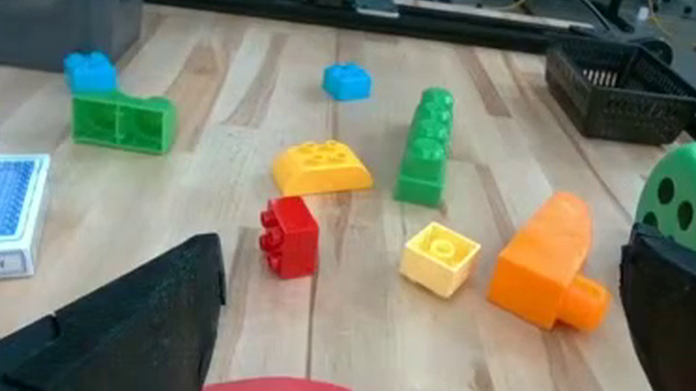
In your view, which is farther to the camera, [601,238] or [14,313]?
[601,238]

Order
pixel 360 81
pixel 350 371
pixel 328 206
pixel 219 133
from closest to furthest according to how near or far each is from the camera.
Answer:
pixel 350 371, pixel 328 206, pixel 219 133, pixel 360 81

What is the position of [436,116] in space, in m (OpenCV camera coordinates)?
(0.067, -0.059, 0.452)

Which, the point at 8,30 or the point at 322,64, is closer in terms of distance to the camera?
the point at 8,30

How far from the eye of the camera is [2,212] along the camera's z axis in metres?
0.329

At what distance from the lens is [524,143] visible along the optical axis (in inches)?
20.05

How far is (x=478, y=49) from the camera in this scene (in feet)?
2.327

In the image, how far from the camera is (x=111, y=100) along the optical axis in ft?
1.347

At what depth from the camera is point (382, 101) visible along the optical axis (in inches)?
21.42

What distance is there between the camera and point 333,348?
305 mm

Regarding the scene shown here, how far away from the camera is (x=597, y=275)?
37.1cm

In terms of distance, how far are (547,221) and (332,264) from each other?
0.131 m

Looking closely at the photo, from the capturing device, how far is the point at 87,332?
71 mm

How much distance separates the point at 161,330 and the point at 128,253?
0.915ft

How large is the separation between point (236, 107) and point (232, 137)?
5.1 centimetres

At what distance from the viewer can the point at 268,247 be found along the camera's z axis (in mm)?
341

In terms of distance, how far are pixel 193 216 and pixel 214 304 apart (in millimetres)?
286

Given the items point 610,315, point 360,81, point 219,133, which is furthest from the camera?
point 360,81

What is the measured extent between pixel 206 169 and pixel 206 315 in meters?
0.331

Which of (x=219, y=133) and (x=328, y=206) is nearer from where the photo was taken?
(x=328, y=206)

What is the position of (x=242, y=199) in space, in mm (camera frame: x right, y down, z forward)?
(-68, 2, 399)

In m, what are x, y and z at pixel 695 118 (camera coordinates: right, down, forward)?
(0.335, -0.074, 0.566)

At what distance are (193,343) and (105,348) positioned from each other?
25 millimetres
